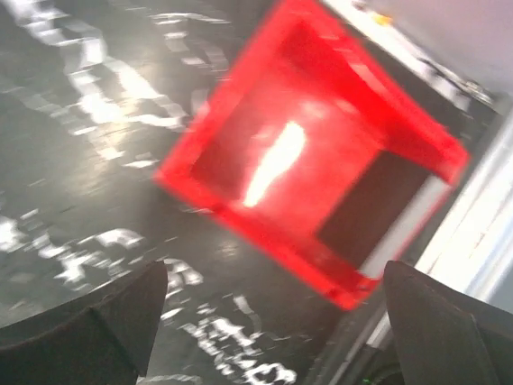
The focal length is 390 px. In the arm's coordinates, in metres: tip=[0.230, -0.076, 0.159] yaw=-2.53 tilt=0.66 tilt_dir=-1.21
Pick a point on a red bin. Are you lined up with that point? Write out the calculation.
Red bin: pixel (315, 160)
Where the gripper would land if lowered straight down: (240, 224)
Error right in the picture ≈ 0.066 m
Error up in the picture ≈ 0.026 m
Picture right, in the arm's axes = (cos(yaw), sin(yaw)) = (cos(-2.53), sin(-2.53)) = (-0.819, -0.574)
Picture up, in the arm's axes = (-sin(yaw), cos(yaw)) = (0.574, -0.819)
Move = error right × picture right + error up × picture up = 0.066 × (-0.819, -0.574) + 0.026 × (0.574, -0.819) = (-0.039, -0.059) m
New position = tip + move = (0.230, -0.076) + (-0.039, -0.059) = (0.191, -0.135) m
Distance to move = √((-0.039)² + (-0.059)²) = 0.071 m
Lined up (within 0.02 m)? 0.071 ≥ 0.02, so no
